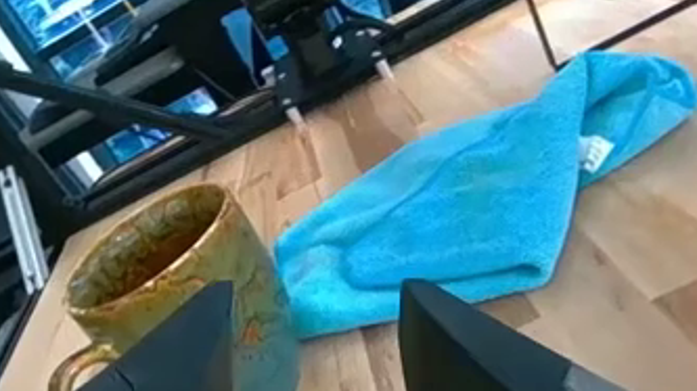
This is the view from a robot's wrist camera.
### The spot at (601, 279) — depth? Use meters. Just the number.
0.353

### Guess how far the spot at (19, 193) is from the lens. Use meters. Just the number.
0.748

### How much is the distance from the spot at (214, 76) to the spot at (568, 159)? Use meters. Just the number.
0.811

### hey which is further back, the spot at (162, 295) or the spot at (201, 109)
spot at (201, 109)

